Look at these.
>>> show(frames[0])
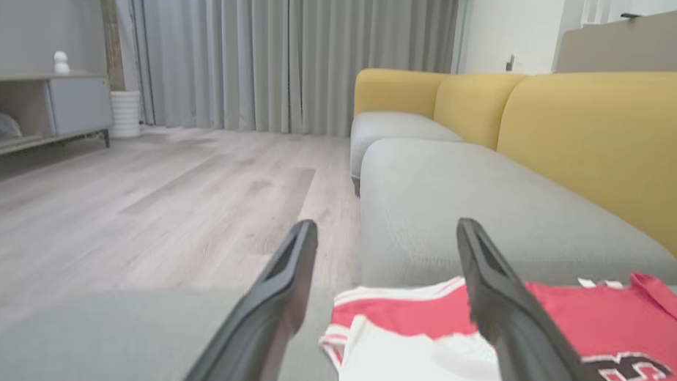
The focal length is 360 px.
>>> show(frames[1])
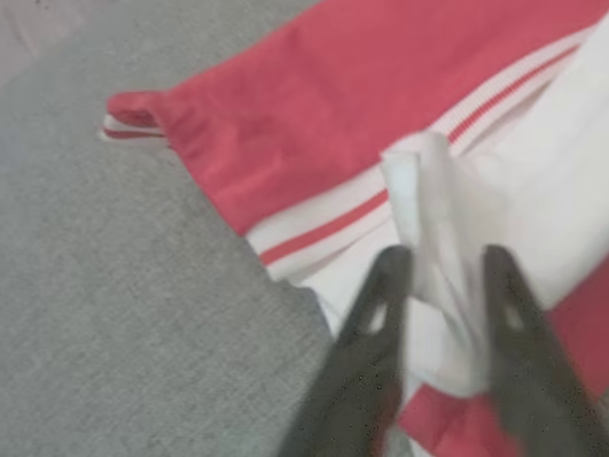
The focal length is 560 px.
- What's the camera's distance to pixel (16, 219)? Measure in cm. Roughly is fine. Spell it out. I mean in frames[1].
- Twenty-three centimetres
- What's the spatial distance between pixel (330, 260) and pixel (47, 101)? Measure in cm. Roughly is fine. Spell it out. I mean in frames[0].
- One hundred ninety-six centimetres
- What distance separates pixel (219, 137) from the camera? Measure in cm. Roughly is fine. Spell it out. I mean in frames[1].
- Fifteen centimetres
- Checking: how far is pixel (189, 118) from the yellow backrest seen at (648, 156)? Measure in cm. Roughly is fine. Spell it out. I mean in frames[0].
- Three hundred sixty-nine centimetres
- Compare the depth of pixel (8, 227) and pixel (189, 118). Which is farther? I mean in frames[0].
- Pixel (189, 118)
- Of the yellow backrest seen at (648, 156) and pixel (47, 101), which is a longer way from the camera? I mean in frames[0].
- Pixel (47, 101)
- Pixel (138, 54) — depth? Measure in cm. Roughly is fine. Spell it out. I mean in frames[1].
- Twenty-six centimetres
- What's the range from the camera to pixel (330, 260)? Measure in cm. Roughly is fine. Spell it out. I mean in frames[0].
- One hundred twenty-two centimetres
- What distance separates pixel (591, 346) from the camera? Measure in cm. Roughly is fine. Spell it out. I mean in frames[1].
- Twelve centimetres
